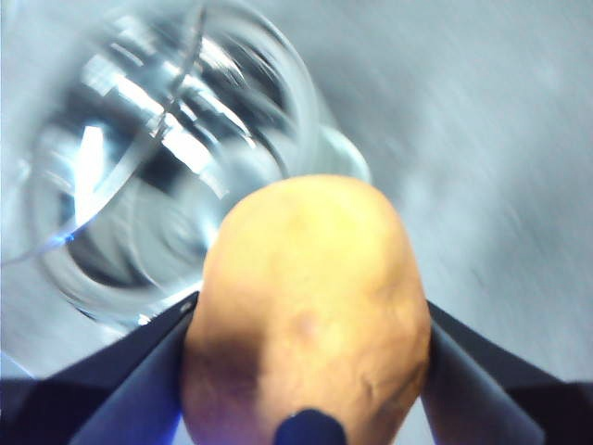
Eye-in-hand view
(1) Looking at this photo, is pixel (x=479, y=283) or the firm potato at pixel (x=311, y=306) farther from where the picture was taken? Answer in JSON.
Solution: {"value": "pixel (x=479, y=283)"}
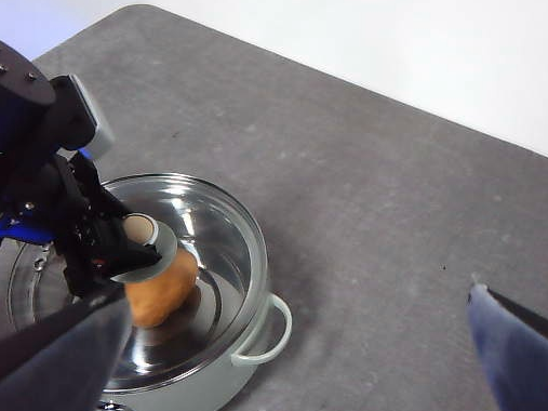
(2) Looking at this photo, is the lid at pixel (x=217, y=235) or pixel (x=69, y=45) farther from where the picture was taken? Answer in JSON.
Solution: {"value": "pixel (x=69, y=45)"}
